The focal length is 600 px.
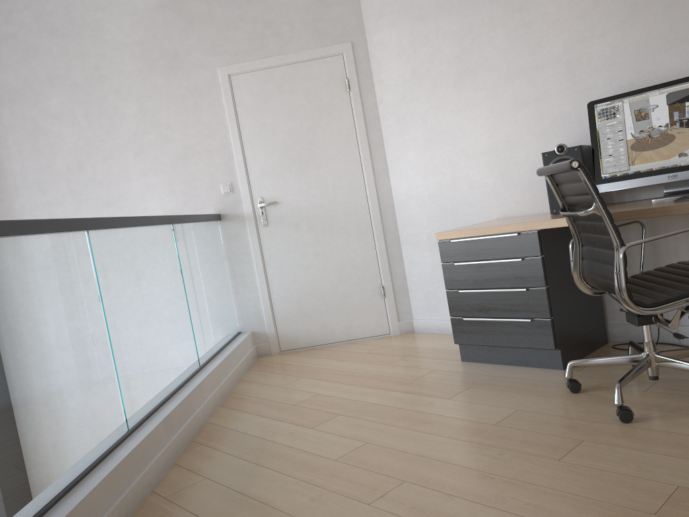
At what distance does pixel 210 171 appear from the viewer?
4.37 meters

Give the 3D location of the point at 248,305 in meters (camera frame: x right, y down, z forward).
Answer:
(-0.71, 0.35, 4.44)

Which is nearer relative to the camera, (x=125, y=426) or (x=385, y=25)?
(x=125, y=426)

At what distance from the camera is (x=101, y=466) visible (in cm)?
214

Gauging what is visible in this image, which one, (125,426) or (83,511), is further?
(125,426)

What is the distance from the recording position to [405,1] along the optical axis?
155 inches

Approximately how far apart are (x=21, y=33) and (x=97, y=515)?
379 centimetres

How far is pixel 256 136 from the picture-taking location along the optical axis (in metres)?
4.33

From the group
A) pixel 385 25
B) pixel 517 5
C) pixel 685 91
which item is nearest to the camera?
pixel 685 91

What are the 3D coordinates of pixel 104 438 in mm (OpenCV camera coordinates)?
(-906, 679, 2253)

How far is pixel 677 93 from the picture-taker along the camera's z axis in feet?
8.96

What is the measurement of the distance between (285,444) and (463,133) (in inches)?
87.8

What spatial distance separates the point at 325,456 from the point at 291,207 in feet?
7.57

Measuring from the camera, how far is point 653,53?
9.49 feet

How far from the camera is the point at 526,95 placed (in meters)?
3.42

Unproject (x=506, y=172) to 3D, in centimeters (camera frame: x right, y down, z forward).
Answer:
(98, -52, 360)

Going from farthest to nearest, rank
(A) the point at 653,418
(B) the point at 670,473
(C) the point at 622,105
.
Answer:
(C) the point at 622,105 → (A) the point at 653,418 → (B) the point at 670,473

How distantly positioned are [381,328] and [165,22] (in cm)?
271

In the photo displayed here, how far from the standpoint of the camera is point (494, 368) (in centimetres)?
316

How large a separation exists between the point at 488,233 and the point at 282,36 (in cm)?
222

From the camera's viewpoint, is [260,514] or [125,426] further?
[125,426]

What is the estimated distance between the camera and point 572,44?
3.17m

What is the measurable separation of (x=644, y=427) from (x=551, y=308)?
0.84 metres
